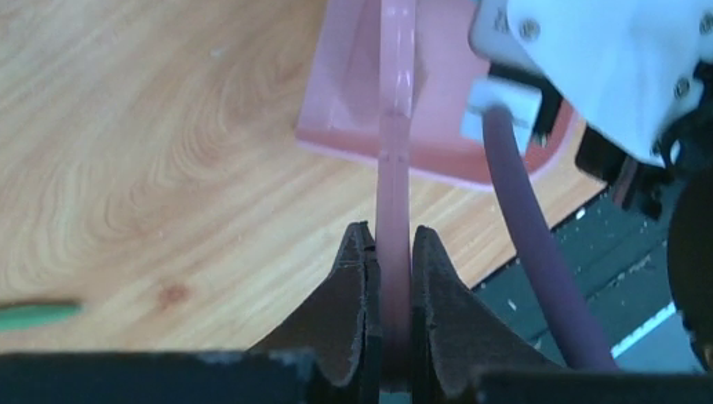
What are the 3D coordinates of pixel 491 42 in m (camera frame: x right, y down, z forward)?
(0.039, -0.046, 0.166)

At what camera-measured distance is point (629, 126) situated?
164mm

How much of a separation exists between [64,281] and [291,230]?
0.108 metres

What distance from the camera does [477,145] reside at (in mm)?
316

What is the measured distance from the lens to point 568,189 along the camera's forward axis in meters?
0.348

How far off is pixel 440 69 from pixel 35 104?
0.182m

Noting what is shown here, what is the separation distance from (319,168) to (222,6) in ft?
0.295

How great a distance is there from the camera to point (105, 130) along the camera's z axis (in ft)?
0.879

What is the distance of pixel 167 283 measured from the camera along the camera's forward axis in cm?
30.8

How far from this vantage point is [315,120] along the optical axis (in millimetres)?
290

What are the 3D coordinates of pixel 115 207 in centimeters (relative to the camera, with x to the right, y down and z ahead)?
(-11.1, 0.2, 28.4)

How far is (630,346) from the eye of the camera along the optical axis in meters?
0.418

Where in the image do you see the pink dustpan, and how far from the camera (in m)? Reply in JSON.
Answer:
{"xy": [341, 93], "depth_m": 0.287}

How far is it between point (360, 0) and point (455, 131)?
85mm

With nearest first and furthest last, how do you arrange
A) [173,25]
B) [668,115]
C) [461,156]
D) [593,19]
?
1. [593,19]
2. [668,115]
3. [173,25]
4. [461,156]

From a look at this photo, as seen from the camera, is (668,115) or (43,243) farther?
(43,243)

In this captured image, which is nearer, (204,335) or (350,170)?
(350,170)

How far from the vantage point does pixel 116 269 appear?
0.977 ft
